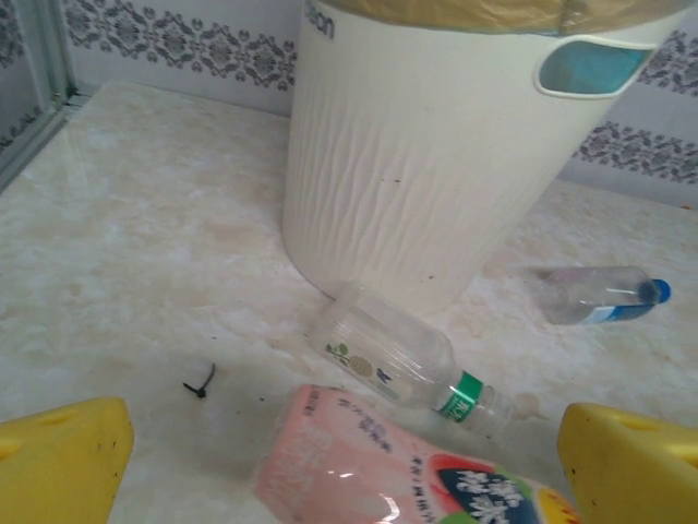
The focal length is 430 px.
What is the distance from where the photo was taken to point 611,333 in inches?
18.93

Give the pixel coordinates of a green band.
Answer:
[461,397]

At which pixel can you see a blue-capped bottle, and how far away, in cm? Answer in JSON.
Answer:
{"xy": [598, 295], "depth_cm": 45.5}

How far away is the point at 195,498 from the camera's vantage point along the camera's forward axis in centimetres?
27.7

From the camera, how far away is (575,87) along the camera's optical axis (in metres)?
0.24

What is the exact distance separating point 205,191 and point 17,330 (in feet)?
0.74

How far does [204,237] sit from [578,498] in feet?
1.32

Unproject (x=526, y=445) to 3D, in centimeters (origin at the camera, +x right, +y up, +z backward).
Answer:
(15.6, -15.2, -35.9)

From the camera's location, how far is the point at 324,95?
0.989 ft

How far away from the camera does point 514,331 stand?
44.7 cm

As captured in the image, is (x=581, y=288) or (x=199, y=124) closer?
(x=581, y=288)

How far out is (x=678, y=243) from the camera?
66.1cm

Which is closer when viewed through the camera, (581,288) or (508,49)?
(508,49)

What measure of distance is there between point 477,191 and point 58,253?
0.36 metres

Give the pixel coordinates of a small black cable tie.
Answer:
[201, 392]

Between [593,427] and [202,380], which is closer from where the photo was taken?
[593,427]

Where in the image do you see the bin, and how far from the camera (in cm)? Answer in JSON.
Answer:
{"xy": [436, 164], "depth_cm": 27.7}

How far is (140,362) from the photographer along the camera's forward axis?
13.01 inches

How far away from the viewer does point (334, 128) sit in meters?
0.31

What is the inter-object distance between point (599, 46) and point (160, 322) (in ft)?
1.17

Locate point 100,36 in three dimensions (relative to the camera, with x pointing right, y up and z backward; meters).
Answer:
(-0.317, 0.301, -0.558)
